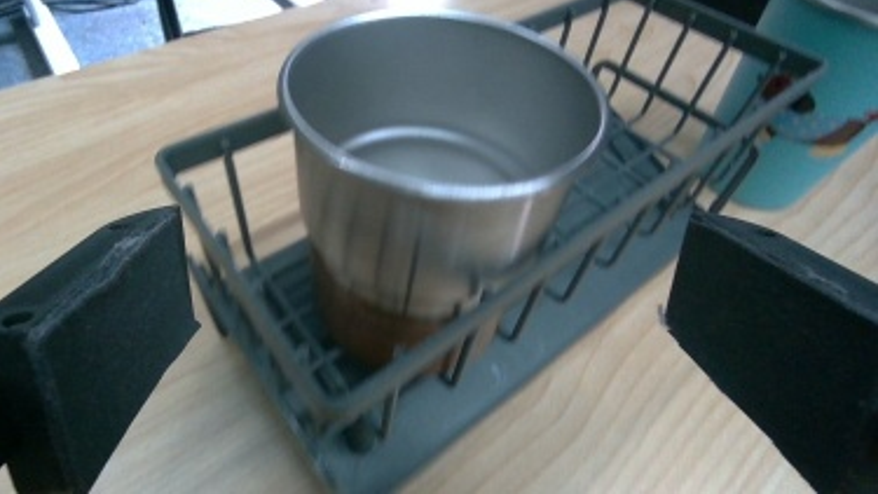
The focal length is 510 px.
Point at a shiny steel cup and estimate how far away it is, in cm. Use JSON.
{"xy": [446, 111], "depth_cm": 16.8}
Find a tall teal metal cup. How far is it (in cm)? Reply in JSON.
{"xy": [820, 10], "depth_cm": 21.4}
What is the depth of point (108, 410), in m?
0.07
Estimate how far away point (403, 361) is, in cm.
10.6
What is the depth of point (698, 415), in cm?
20.5
